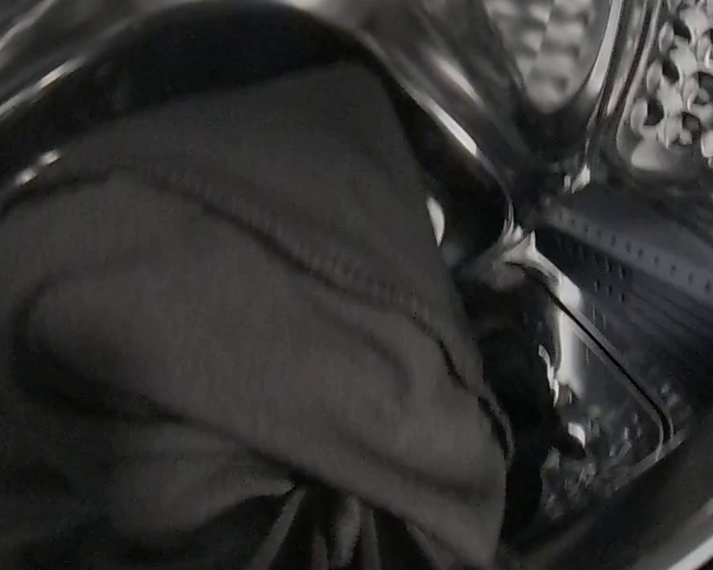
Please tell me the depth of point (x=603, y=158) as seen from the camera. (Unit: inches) 10.1 inches
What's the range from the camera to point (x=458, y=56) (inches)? 7.8 inches
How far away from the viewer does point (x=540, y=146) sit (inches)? 10.0 inches
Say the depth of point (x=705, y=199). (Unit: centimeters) 18.9 centimeters
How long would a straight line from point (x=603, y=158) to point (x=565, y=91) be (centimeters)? 5.2 centimeters
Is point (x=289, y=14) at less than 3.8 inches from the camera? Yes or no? no
